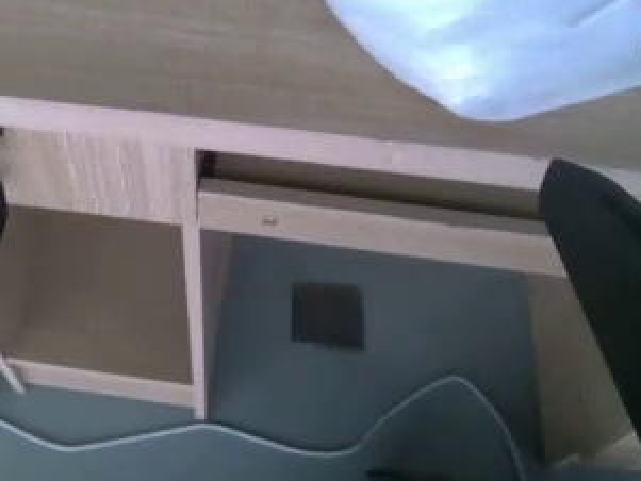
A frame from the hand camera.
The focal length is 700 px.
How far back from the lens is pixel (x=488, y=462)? 106.0 cm
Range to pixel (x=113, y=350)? 93.9 cm
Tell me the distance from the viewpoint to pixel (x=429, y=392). 110.5 cm
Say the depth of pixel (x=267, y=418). 104.6 cm
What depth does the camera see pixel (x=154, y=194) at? 51.0 cm
